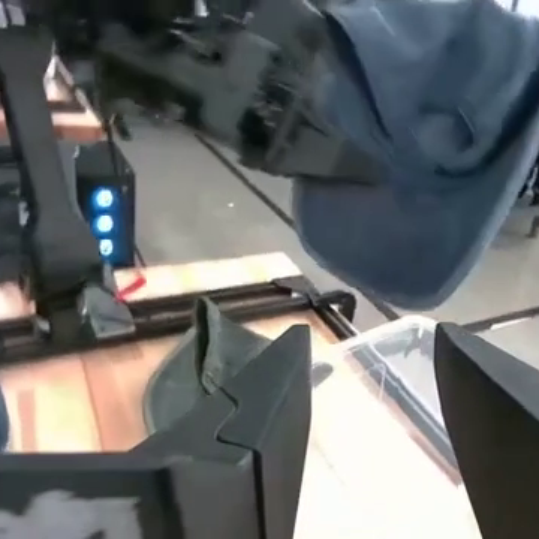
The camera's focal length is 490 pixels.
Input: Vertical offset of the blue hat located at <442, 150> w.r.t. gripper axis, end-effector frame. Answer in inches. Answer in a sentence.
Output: Move 0.7 in up.
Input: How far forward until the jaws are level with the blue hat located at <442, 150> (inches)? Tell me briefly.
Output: Something like 8.1 in.
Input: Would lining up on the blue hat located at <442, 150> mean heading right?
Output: yes
